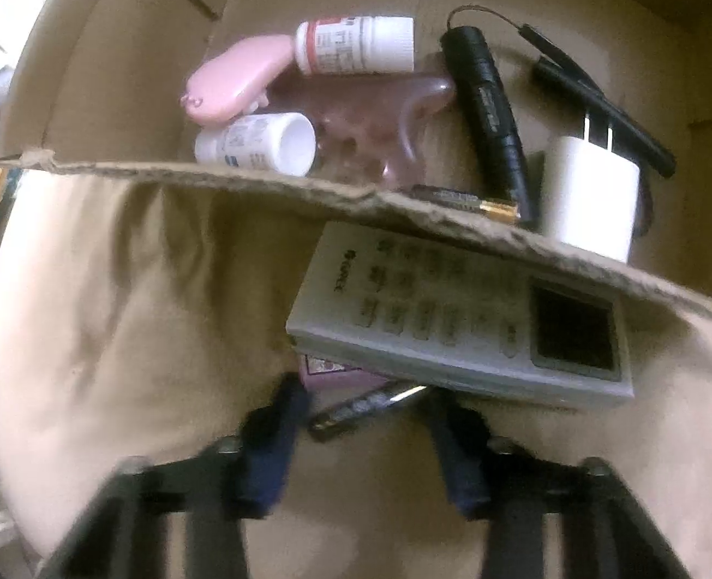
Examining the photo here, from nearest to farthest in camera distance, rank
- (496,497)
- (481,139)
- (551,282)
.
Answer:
(496,497) → (551,282) → (481,139)

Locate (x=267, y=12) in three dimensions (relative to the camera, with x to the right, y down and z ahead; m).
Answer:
(-0.047, -0.144, 0.126)

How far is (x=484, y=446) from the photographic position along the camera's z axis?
7.5 cm

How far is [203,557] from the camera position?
41mm

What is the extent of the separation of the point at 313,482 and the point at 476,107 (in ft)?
0.492

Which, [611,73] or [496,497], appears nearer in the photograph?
[496,497]

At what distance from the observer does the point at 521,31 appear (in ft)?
0.343

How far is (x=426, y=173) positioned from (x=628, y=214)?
8.5 centimetres

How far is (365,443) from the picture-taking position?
0.342 feet

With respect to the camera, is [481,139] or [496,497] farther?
[481,139]

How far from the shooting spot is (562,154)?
9.9cm

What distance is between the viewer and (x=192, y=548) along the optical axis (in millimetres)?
42

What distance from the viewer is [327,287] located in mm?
86

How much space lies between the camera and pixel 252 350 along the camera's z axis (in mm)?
114

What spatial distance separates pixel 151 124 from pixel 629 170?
21.3 centimetres

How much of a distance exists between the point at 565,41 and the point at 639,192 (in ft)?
0.270

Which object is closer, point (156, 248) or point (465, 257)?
point (465, 257)

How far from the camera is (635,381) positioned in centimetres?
10.0

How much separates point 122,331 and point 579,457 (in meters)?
0.193

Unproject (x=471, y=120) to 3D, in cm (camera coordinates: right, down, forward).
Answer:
(4.5, -6.7, 11.5)

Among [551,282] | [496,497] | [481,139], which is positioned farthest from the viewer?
[481,139]

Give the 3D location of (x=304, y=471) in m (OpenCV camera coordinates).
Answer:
(-0.018, 0.062, 0.103)

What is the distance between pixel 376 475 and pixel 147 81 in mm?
192
